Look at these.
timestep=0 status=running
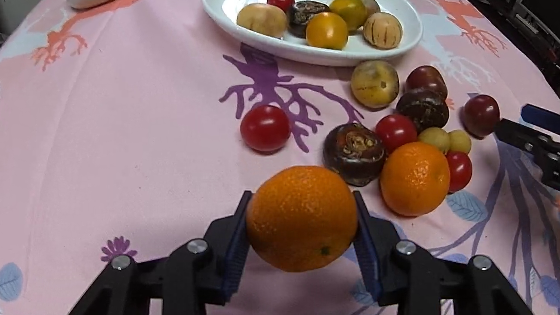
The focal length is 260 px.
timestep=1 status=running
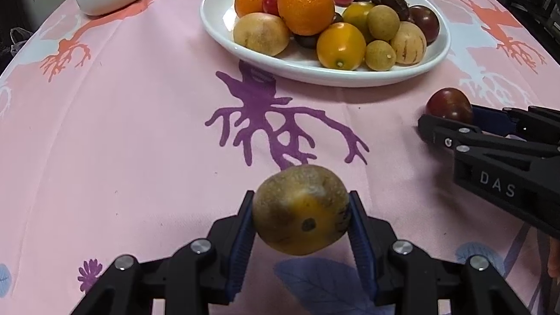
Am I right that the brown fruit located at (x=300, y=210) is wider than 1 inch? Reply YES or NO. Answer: YES
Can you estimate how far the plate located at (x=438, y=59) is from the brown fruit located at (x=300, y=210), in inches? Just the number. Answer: 6.6
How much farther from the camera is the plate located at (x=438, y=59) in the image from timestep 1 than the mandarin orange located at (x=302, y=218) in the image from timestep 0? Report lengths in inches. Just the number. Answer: 3.9
